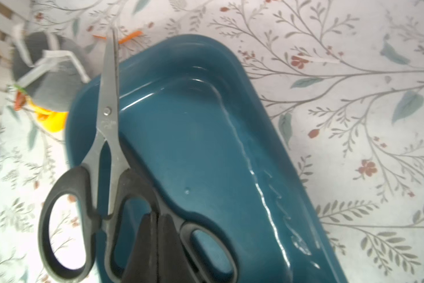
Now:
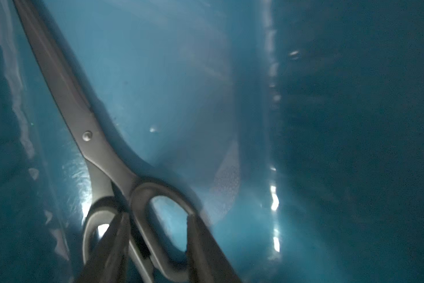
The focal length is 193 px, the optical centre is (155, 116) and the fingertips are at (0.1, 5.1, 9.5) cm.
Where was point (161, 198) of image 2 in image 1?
[200, 232]
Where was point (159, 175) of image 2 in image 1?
[197, 219]
